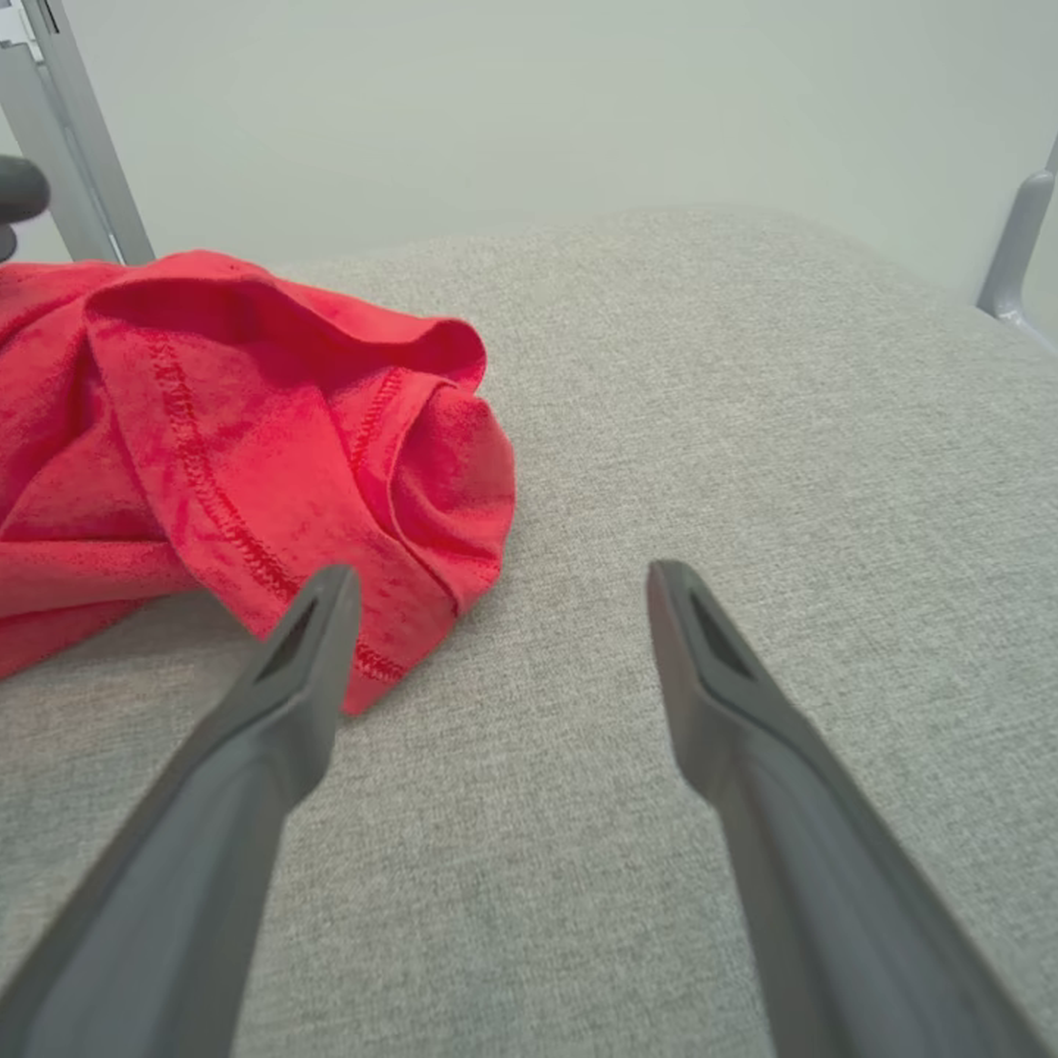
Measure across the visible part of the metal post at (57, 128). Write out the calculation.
Physical size: about 7.4 cm
Opposite edges: (18, 144), (100, 112)
Apparent size = sqrt((100 - 18)^2 + (144 - 112)^2) = 88 px
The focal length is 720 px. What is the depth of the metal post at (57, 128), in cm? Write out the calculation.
Depth = focal length * physical size / apparent size = 720 * 7.4 / 88 = 60.5 cm
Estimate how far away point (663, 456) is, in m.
0.247
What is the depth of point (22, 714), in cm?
18.6
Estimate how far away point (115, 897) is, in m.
0.058
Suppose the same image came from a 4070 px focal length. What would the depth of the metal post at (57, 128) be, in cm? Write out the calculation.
Depth = focal length * physical size / apparent size = 4070 * 7.4 / 88 = 342.2 cm
